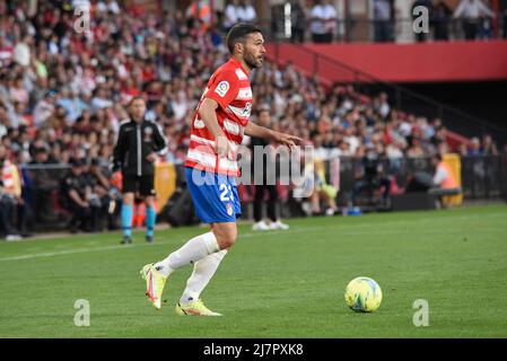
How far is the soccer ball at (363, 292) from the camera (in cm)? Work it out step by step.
Opposite edges: (344, 294), (382, 294)
Actual size ~ 32.3 cm
Apparent size = 382 - 344 = 38 px
Focal length ~ 1310 px
Distance from the camera = focal length * actual size / apparent size = 1310 * 32.3 / 38 = 1113.5 cm
